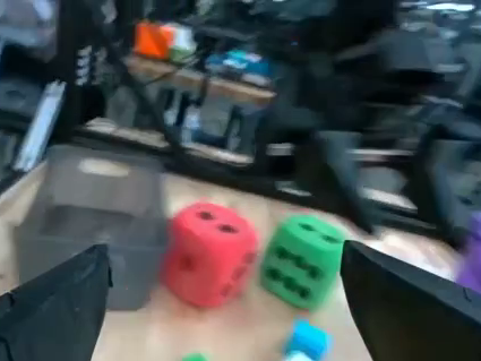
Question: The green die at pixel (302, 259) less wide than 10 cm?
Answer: yes

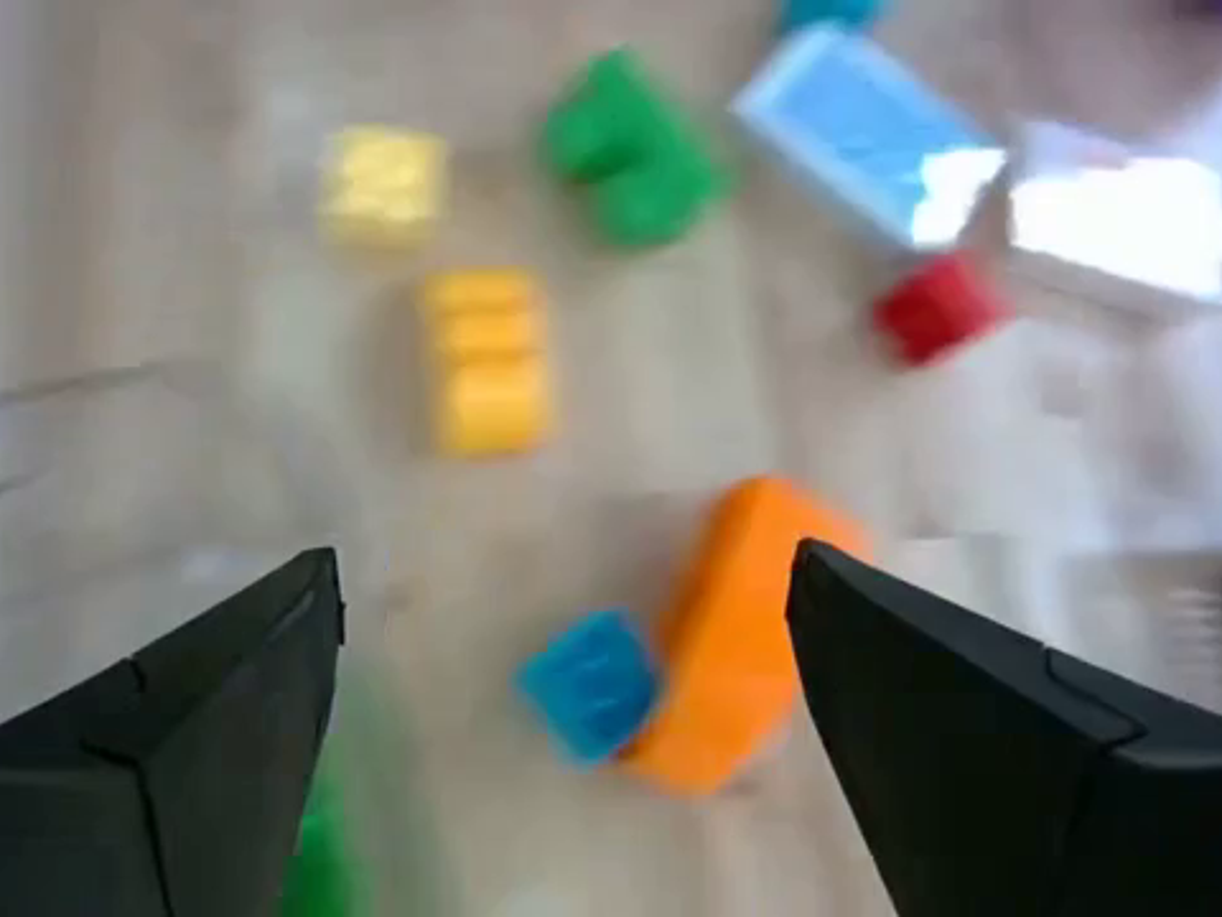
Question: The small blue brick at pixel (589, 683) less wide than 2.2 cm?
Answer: no

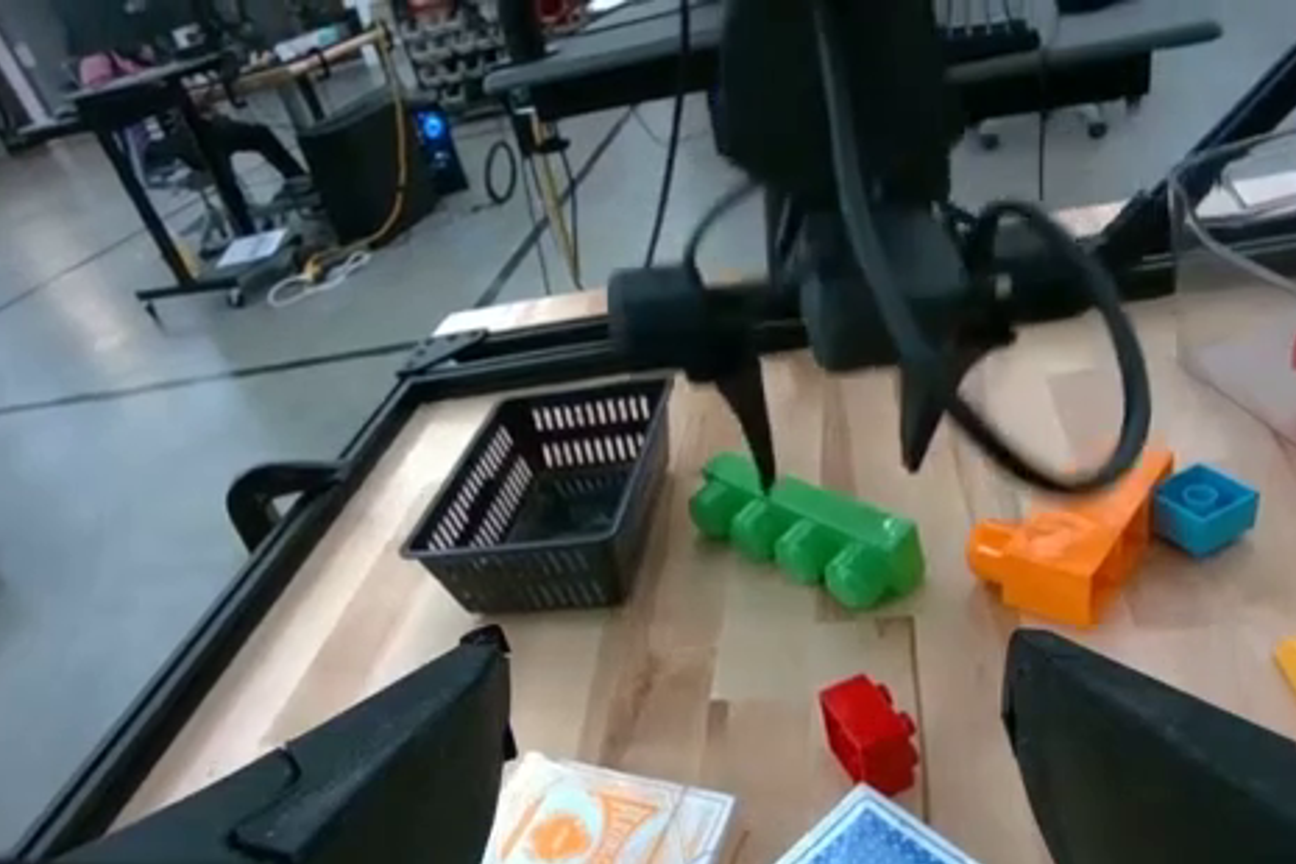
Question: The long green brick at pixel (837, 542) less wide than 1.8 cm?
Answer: no

